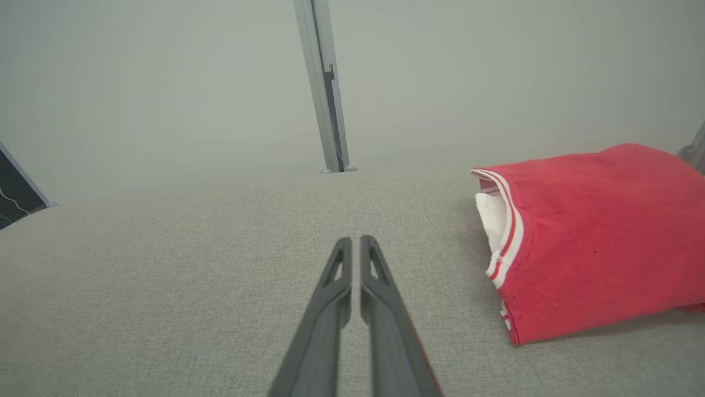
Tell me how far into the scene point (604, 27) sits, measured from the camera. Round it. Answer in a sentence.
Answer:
It's 55 cm away.
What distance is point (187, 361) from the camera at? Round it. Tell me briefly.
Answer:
Around 22 cm.
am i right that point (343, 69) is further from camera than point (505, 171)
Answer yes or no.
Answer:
Yes.
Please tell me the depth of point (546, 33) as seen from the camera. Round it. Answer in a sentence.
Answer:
Point (546, 33) sits about 57 cm away.
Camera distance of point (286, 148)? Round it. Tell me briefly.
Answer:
About 76 cm from the camera.
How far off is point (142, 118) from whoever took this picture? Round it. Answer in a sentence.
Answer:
The depth is 72 cm.
